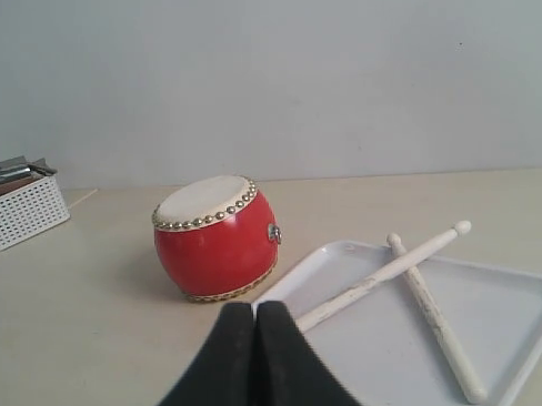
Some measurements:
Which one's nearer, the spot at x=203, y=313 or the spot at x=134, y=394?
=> spot at x=134, y=394
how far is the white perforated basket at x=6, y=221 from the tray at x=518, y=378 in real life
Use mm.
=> 894
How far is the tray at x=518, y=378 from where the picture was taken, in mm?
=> 395
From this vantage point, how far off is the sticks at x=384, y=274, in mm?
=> 528
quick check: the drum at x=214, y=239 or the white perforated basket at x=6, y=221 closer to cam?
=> drum
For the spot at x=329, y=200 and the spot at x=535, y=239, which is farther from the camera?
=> spot at x=329, y=200
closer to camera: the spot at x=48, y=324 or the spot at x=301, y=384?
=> spot at x=301, y=384
